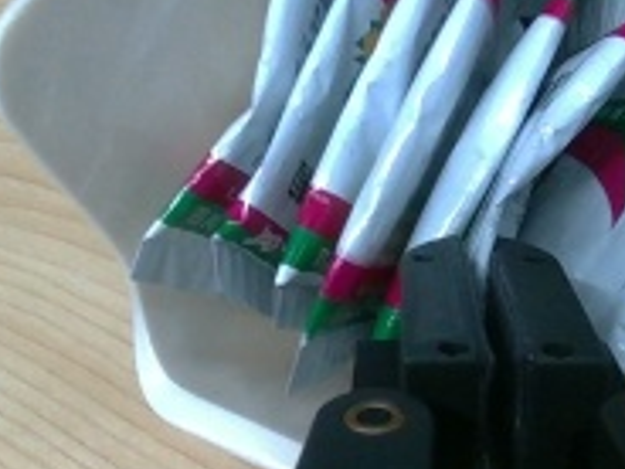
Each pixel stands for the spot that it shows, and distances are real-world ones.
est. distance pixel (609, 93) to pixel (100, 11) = 0.075 meters
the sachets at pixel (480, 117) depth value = 0.118 meters
